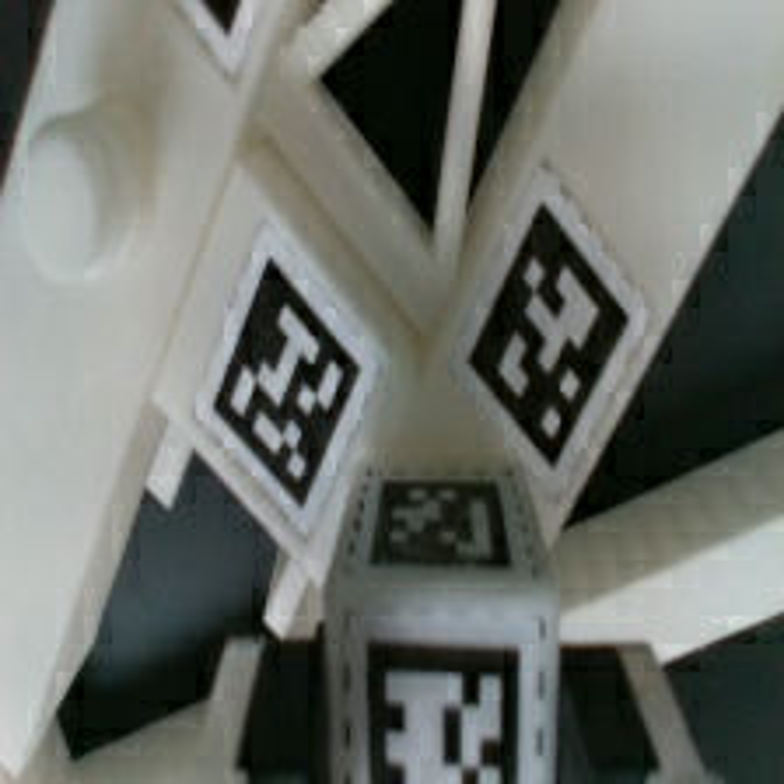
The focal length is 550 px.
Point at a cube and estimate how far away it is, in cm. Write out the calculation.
Position in the image: (442, 607)
Edges: (327, 626), (554, 626)
Size in pixels = 554 − 327 = 227 px
Actual size ≈ 2.9 cm
Depth = focal length × actual size ÷ size in pixels = 550 × 2.9 ÷ 227 = 7.0 cm
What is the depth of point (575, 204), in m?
0.094
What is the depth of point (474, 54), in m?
0.100
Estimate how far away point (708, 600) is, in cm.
18.6
